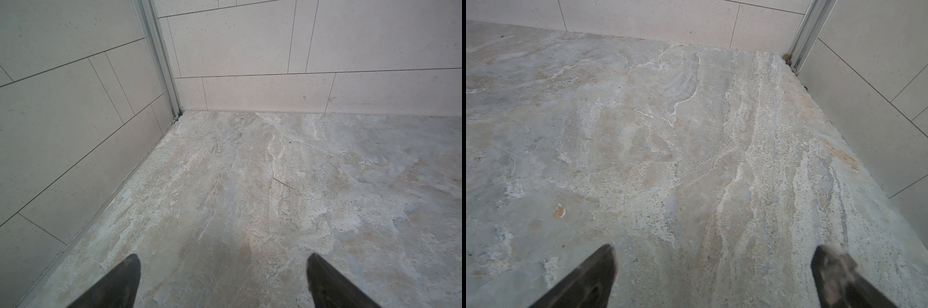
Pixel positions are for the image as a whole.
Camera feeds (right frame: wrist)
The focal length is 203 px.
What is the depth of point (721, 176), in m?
0.215
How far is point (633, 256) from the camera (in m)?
0.154
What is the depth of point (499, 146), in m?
0.189
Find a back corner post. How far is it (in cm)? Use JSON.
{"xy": [812, 24], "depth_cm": 41.2}
